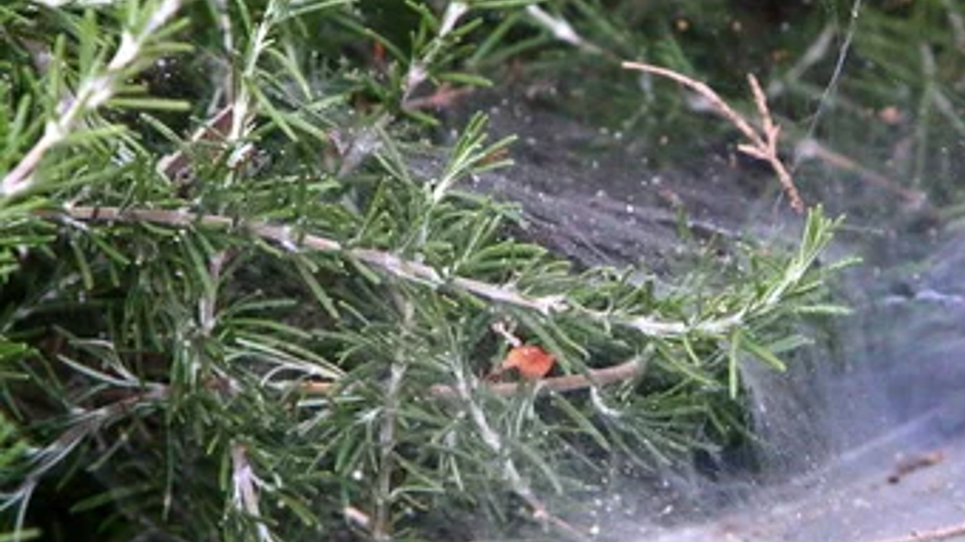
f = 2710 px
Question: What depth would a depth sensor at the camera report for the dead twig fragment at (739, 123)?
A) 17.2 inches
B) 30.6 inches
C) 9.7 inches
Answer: B) 30.6 inches

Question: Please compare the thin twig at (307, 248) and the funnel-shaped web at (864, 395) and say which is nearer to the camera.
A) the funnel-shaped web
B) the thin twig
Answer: B) the thin twig

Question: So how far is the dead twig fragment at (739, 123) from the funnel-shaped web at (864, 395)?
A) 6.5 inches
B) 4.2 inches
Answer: B) 4.2 inches

